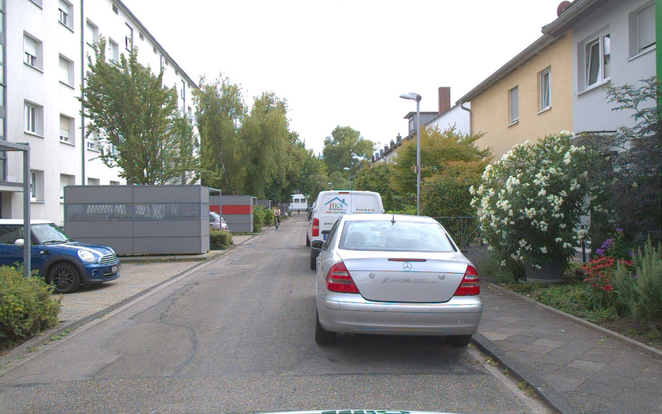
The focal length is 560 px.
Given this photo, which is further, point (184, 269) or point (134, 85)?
point (134, 85)

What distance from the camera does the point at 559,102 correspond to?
1583 cm

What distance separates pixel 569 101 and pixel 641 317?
10315 millimetres

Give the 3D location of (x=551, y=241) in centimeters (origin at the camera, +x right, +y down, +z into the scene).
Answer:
(352, 59, 910)

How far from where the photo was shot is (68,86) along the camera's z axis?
28.6m

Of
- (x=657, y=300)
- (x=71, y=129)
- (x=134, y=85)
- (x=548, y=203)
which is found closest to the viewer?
(x=657, y=300)

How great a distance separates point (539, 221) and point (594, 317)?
2.41 metres

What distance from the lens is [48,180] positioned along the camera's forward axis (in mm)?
25638

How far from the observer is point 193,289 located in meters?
10.8

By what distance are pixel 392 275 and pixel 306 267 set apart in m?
9.18

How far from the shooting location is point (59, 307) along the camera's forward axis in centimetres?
726

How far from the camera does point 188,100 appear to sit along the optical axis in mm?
56585

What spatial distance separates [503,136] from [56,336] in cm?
1709

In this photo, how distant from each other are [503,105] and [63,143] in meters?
21.4

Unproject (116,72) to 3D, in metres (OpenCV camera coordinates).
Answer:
(-9.10, -5.15, 23.00)

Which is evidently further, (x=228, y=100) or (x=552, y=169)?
(x=228, y=100)

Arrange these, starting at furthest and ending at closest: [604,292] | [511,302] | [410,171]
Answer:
[410,171]
[511,302]
[604,292]

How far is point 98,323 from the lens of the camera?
780 cm

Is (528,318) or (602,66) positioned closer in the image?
(528,318)

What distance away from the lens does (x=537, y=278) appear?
31.2 feet

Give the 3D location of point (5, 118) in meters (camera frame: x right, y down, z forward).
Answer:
(-13.19, -3.23, 22.19)

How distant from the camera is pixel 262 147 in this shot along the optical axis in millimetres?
50194

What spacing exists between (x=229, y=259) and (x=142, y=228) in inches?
129
